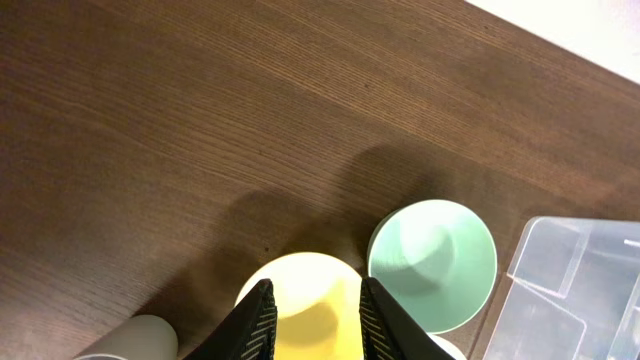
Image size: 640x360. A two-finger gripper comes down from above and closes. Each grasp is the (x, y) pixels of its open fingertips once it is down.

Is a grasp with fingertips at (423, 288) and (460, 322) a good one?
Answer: Yes

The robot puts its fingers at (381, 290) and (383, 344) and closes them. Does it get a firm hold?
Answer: No

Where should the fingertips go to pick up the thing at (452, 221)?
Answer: [[443, 248], [496, 241]]

